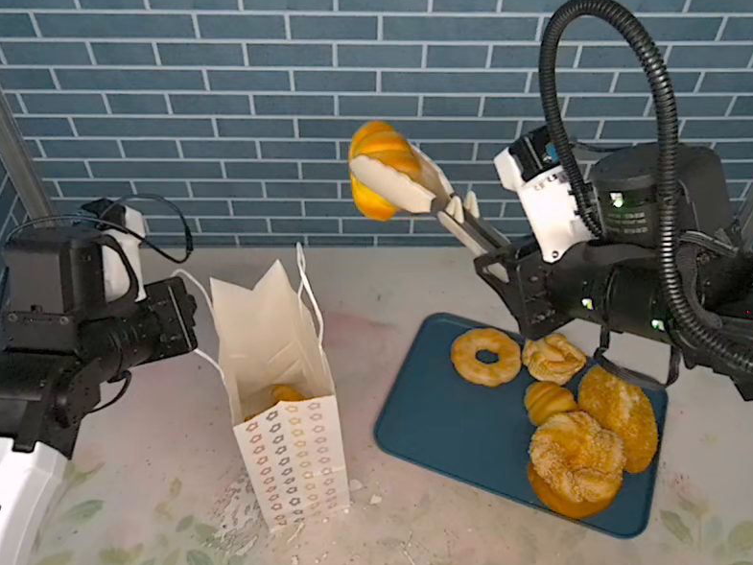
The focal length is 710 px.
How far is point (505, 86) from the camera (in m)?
1.04
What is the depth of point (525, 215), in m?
0.52
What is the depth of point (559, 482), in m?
0.87
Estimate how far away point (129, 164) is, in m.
1.15
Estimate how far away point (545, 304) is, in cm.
52.9
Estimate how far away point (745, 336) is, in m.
0.38
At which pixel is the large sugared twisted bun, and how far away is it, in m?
(576, 464), 0.917 m
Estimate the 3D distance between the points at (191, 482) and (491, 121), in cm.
68.4
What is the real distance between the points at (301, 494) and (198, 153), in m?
0.58
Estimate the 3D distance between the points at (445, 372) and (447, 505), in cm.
20.8
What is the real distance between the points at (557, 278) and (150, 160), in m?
0.82
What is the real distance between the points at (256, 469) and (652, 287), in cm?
49.0
